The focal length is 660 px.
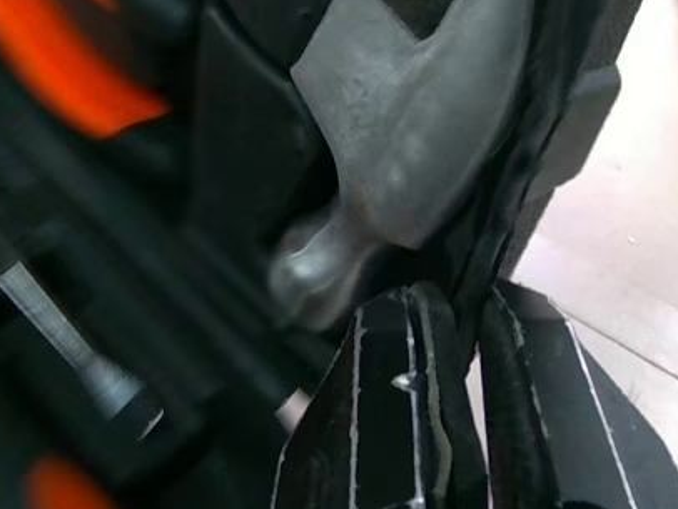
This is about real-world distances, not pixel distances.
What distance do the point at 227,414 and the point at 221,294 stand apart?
0.94 inches

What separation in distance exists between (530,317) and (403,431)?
0.024m

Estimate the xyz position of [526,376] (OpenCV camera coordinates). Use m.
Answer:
(0.020, 0.013, 0.069)

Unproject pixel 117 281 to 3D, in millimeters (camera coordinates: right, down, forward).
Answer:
(-45, 6, 139)

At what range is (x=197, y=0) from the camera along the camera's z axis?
0.107 metres

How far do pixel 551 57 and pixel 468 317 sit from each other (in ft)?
0.121

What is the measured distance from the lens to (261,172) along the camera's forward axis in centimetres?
11.5

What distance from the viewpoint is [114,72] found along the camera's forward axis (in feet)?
0.455

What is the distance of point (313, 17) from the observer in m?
0.085

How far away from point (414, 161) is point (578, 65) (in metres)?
0.021

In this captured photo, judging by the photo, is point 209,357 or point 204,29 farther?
point 209,357

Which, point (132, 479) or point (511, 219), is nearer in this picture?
point (511, 219)

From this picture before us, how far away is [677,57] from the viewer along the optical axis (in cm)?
25.7

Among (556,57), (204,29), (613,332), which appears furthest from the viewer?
(613,332)

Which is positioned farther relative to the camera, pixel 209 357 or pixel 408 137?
pixel 209 357

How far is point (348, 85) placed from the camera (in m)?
0.084

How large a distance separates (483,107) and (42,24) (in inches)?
4.35

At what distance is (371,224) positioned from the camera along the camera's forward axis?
90 mm

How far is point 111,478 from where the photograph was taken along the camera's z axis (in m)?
0.118

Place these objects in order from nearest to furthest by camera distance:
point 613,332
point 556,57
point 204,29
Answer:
point 556,57, point 204,29, point 613,332

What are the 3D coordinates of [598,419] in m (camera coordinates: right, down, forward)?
(0.026, 0.017, 0.064)

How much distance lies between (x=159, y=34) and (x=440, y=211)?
63mm

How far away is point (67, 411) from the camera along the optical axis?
0.125m
